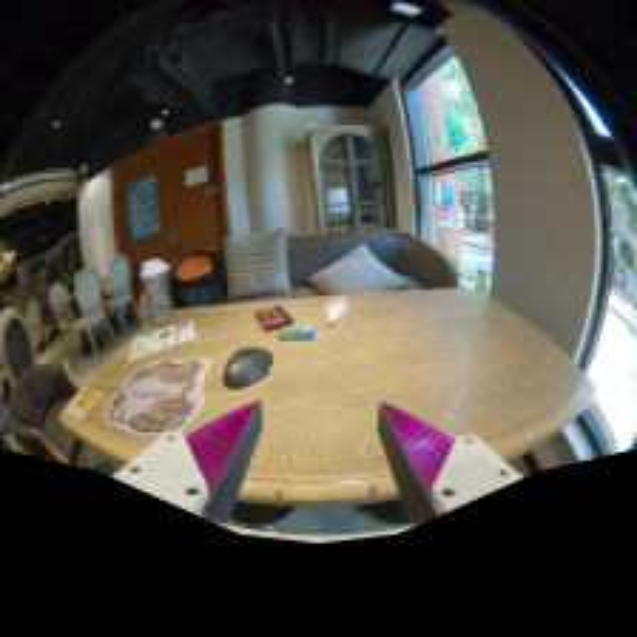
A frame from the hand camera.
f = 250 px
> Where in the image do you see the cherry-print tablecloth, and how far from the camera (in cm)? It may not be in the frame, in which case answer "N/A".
N/A
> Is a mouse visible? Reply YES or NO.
YES
